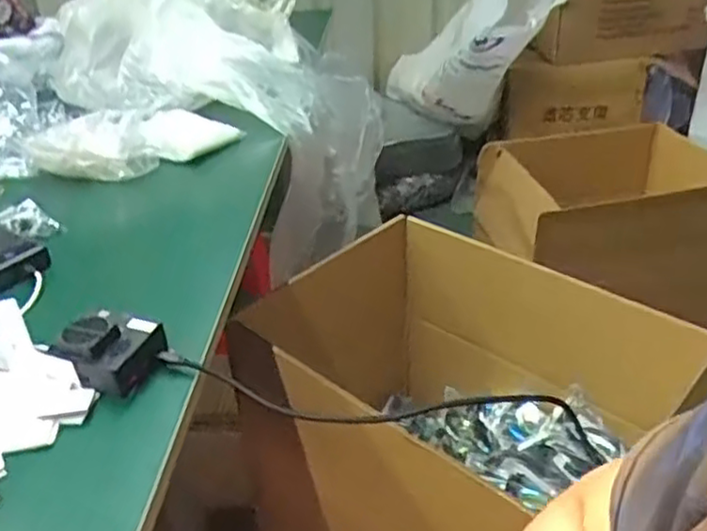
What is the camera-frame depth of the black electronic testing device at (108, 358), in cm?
58.9
